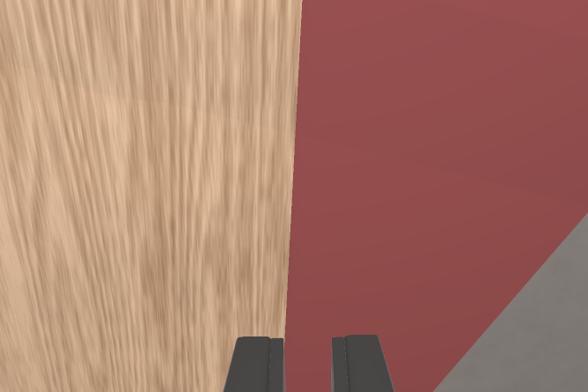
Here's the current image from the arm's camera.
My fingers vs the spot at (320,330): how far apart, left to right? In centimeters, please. right by 0.9
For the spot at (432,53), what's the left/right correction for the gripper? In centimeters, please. right by 4.8
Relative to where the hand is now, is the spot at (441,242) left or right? right
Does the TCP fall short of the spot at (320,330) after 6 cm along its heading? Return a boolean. true
